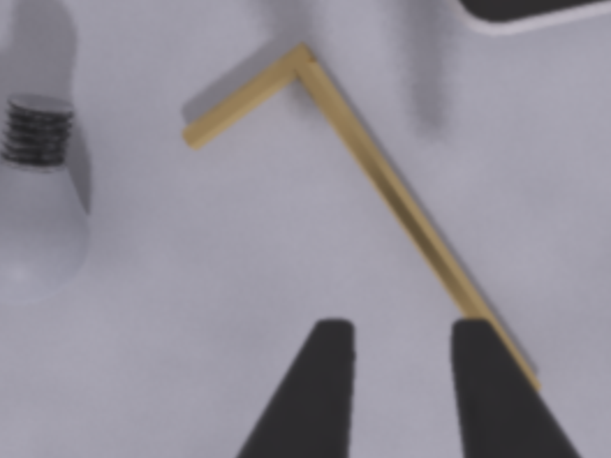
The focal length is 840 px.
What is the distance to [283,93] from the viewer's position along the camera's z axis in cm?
15.9

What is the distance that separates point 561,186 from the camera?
15.1 centimetres

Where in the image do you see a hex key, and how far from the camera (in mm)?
(366, 160), 154 mm

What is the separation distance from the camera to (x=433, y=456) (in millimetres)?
169

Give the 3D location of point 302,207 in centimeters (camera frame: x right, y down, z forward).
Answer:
(-0.1, -0.4, 16.3)

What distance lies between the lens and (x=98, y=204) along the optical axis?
0.173 metres

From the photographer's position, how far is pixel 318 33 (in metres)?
0.155

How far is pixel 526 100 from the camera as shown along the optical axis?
14.9 cm

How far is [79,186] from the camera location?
174 mm

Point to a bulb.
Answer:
[24,211]

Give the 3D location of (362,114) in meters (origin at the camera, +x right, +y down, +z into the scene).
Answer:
(0.011, -0.022, 0.156)

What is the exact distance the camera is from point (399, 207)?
0.154 meters
